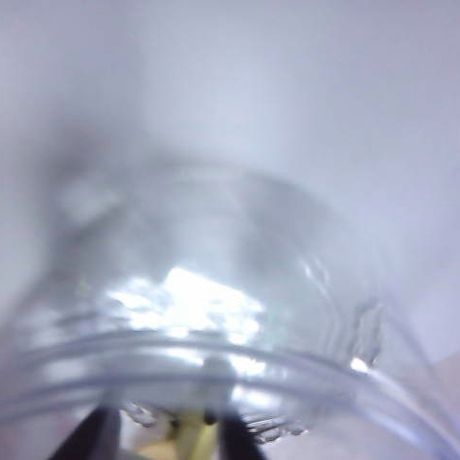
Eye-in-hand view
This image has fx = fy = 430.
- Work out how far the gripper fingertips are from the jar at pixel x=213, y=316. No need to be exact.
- 0.03 metres
